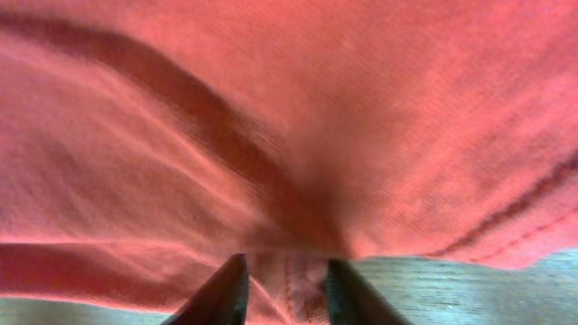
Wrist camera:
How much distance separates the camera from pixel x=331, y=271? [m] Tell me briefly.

That's 0.089 m.

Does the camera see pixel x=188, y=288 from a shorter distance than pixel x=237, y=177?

no

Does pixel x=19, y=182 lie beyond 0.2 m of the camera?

no

